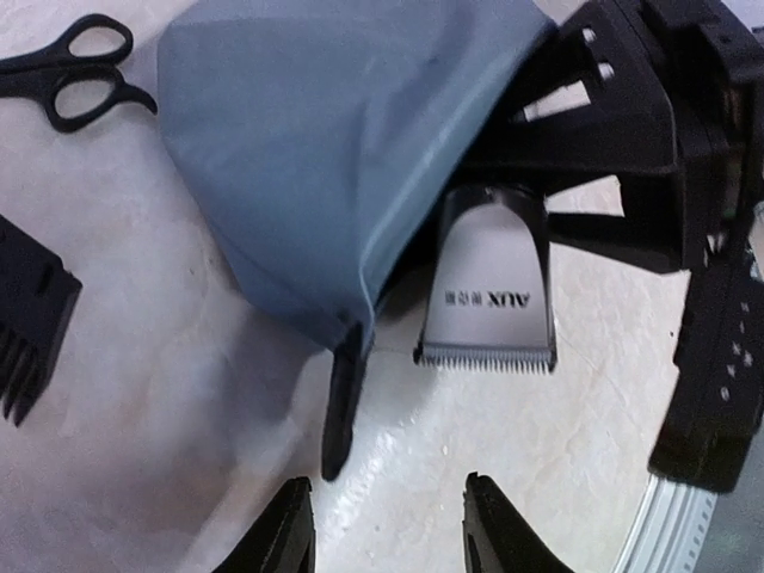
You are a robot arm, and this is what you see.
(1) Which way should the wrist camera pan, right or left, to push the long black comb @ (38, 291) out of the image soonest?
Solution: right
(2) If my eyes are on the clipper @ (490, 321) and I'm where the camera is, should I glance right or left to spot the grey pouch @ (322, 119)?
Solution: left
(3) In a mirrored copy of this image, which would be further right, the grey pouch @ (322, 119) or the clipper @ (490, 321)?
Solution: the grey pouch
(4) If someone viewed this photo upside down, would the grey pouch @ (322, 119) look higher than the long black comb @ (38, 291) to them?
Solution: no
